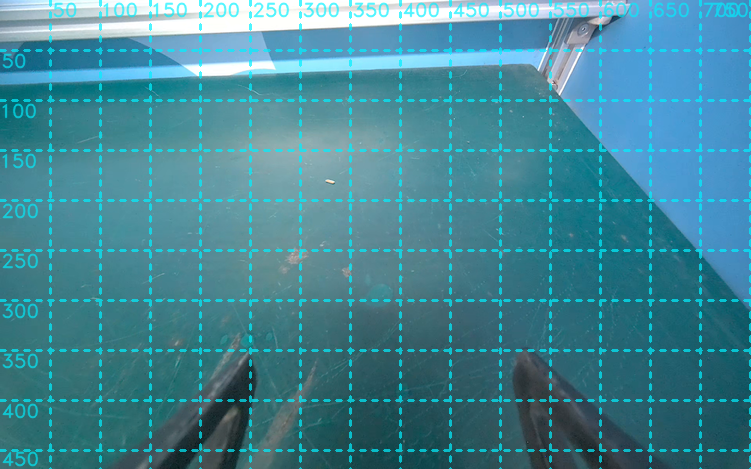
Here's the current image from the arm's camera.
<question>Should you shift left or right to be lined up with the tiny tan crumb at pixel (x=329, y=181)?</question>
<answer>Left.</answer>
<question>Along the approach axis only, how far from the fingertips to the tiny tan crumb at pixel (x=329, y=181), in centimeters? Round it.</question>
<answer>~17 centimetres.</answer>
